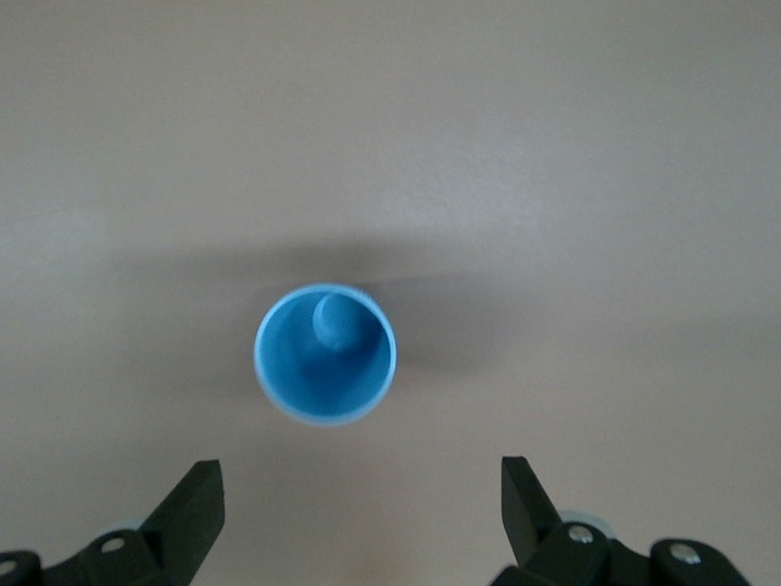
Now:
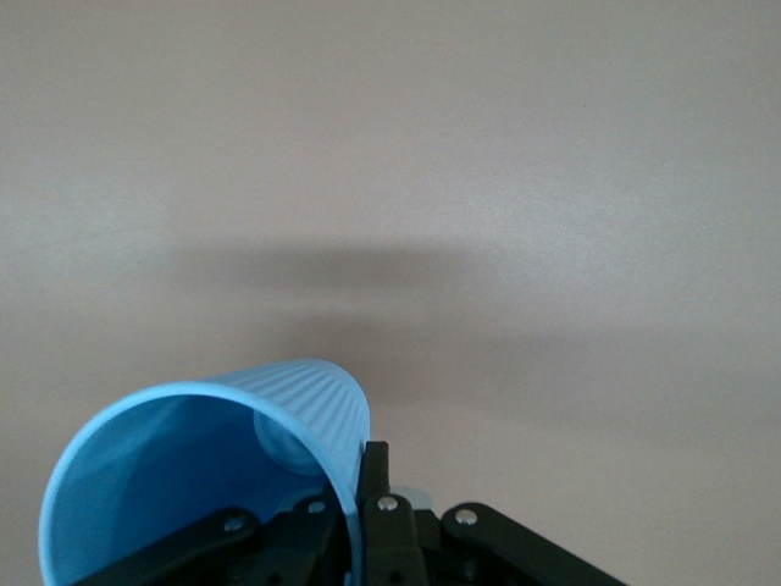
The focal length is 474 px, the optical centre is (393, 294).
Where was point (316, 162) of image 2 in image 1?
[236, 134]
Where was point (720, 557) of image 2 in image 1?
[615, 447]
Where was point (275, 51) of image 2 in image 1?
[187, 31]
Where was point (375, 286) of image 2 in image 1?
[301, 243]
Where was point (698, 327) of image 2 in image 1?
[583, 255]
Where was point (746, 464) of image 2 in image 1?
[630, 367]
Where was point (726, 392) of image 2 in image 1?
[610, 308]
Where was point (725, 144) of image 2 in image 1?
[590, 95]
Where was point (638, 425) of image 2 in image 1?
[541, 344]
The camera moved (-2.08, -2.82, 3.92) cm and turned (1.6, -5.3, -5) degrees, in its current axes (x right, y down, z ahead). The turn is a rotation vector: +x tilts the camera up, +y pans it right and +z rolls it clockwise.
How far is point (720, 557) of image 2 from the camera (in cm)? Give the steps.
In image 1: (615, 447)
Lens distortion: small
Without the rotation = (615, 447) rotated by (-1.6, 5.3, 5) degrees = (658, 492)
Shift in y = 492 - 557 = -65 px
Pixels from centre = 492 - 294 = 198 px
Depth = (focal length * move down - pixels from centre * move ahead) / shift = (474 * (-2.82) - 198 * 3.92) / (-65) = (-1336.68 - 776.16) / (-65) = -2112.84 / (-65) = 32.5 cm
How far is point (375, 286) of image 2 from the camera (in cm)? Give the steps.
In image 1: (301, 243)
Lens distortion: small
Without the rotation = (301, 243) rotated by (-1.6, 5.3, 5) degrees = (350, 251)
Shift in y = 251 - 286 = -35 px
Pixels from centre = 251 - 294 = -43 px
Depth = (focal length * move down - pixels from centre * move ahead) / shift = (474 * (-2.82) - (-43) * 3.92) / (-35) = (-1336.68 - (-168.56)) / (-35) = -1168.12 / (-35) = 33.4 cm
